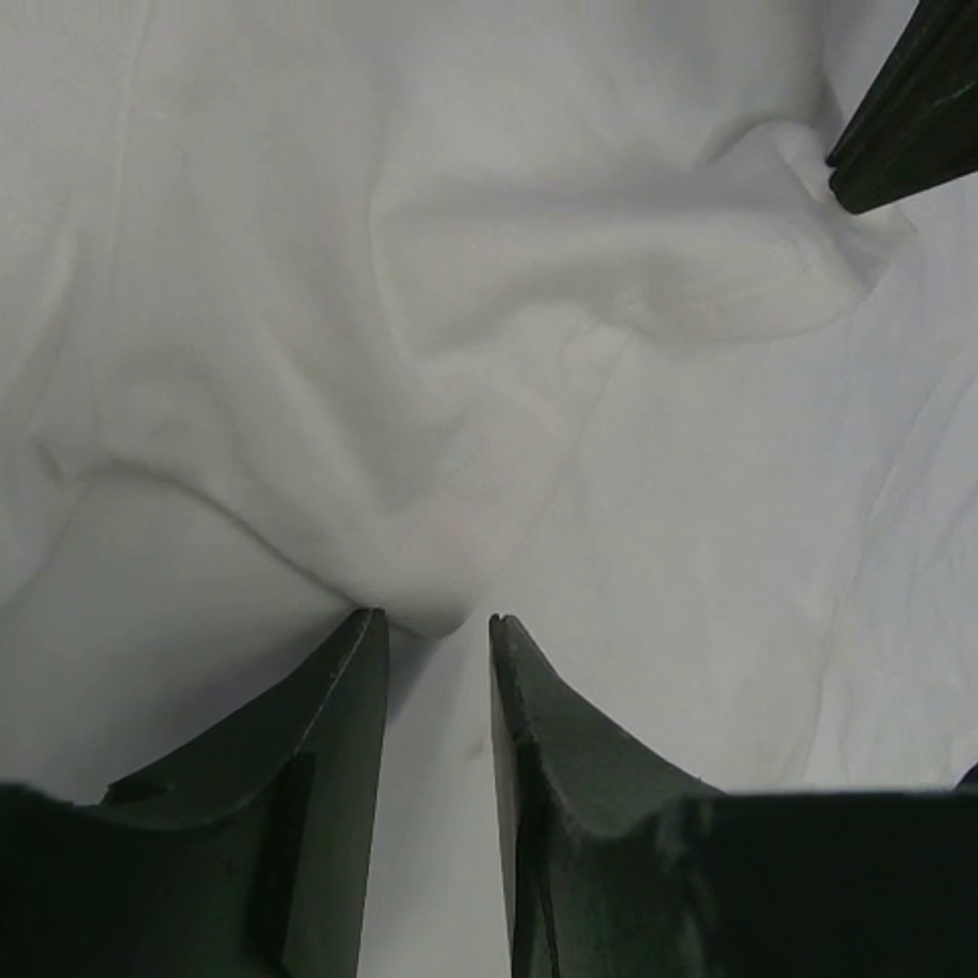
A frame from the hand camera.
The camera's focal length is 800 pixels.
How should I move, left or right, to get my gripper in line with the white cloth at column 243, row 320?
My answer: left.
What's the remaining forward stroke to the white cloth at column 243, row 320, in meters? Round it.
Looks like 0.03m.
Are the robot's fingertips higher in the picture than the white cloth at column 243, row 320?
No.
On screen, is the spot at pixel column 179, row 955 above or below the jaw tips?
The spot at pixel column 179, row 955 appears below the jaw tips in the photo.
